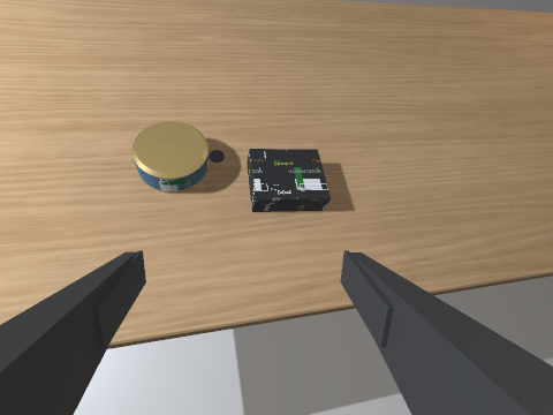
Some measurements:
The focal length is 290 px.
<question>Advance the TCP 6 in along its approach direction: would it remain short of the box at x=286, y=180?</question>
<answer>yep</answer>
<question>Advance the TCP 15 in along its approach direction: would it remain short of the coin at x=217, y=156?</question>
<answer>nope</answer>
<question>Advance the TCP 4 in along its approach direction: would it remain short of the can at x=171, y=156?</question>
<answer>yep</answer>
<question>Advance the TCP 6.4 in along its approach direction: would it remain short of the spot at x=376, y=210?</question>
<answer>yep</answer>
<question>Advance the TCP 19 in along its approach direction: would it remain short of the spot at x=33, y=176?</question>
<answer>nope</answer>
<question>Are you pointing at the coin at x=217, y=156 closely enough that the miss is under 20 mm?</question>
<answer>nope</answer>
